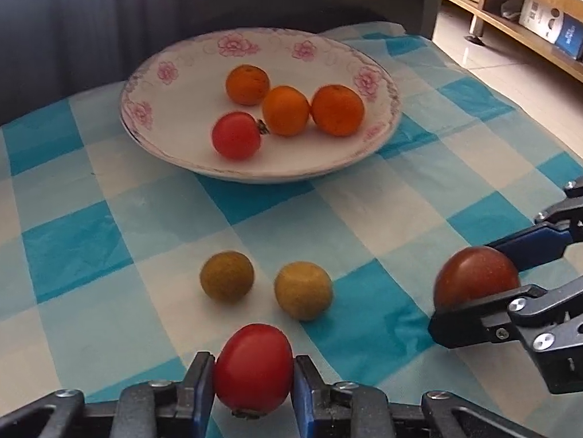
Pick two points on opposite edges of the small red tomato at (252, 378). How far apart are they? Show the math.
Physical size ≈ 3.2 cm
Edge pixels: (252, 324), (252, 415)
Size in pixels = 415 - 324 = 91 px
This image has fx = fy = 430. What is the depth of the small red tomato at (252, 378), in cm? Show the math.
Depth = focal length · physical size / size in pixels = 430 · 3.2 / 91 = 15.1 cm
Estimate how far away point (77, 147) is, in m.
0.268
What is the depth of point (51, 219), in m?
0.231
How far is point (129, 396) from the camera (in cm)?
9.7
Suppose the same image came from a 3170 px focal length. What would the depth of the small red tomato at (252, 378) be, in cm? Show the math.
Depth = focal length · physical size / size in pixels = 3170 · 3.2 / 91 = 111.5 cm
